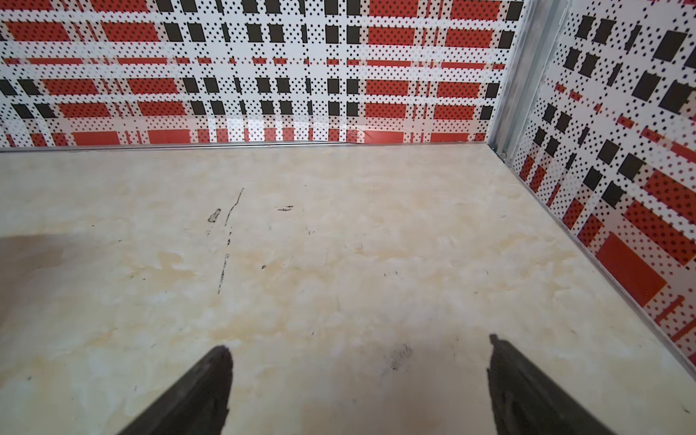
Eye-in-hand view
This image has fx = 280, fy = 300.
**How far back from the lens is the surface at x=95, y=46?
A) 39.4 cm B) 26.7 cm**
A

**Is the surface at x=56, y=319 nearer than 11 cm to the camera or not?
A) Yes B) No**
B

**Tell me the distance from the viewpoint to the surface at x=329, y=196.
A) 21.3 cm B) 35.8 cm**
B

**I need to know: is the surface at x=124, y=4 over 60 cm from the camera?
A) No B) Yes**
A

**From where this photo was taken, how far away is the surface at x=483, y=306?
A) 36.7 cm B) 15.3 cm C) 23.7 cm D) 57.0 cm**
C

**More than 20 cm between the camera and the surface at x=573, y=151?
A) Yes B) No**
A

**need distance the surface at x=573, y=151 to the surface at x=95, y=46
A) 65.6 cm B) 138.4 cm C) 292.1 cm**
A

